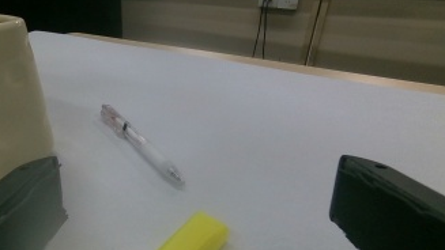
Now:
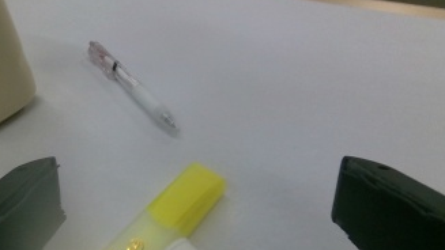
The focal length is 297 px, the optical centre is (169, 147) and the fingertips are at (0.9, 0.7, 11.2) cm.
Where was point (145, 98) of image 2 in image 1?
[153, 154]
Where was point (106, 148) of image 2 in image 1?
[116, 199]
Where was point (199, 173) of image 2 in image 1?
[204, 220]
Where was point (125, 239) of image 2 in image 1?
out of view
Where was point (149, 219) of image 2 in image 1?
out of view
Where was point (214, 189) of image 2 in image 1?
[218, 235]
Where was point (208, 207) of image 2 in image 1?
out of view
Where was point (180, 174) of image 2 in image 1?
[186, 221]
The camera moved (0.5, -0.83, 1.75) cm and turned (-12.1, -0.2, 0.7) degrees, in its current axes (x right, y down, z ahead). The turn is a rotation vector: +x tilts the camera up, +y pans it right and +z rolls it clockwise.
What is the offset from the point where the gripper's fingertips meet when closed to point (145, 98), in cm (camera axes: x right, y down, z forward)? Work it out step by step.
In image 1: (153, 154)
Lens distortion: small
Corrected for the turn = (153, 154) rotated by (12.1, 0.2, -0.7) degrees = (153, 91)
Parallax in x = 153 - 145 = 8 px, too small to triangulate
Depth by eye ≈ 21.7 cm
Right of the camera = (x - centre x) · depth / focal length = (145 - 169) · 21.7 / 297 = -1.8 cm
Down from the camera = (y - centre y) · depth / focal length = (98 - 147) · 21.7 / 297 = -3.6 cm
Offset = (right, down, depth) - fingertips = (-1.8, -3.6, 21.7) - (0.9, 0.7, 11.2) = (-2.7, -4.3, 10.5) cm
Would closing now pinch that exact spot? no
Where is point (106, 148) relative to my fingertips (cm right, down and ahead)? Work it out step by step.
In image 1: (116, 199)
Lens distortion: small
Corrected for the turn = (116, 199) rotated by (12.1, 0.2, -0.7) degrees = (118, 136)
Parallax in x = 118 - 106 = 12 px
Pixels from centre = 118 - 169 = -51 px
Depth = (focal length · move right - pixels from centre · move ahead) / parallax = (297 · 0.5 - (-51) · 1.75) / 12 = (148.5 - (-89.25)) / 12 = 237.75 / 12 = 19.8 cm
Right of the camera = (x - centre x) · depth / focal length = (106 - 169) · 19.8 / 297 = -4.2 cm
Down from the camera = (y - centre y) · depth / focal length = (148 - 147) · 19.8 / 297 = 0.1 cm
Offset = (right, down, depth) - fingertips = (-4.2, 0.1, 19.8) - (0.9, 0.7, 11.2) = (-5.1, -0.6, 8.6) cm
Would closing now pinch that exact spot? no
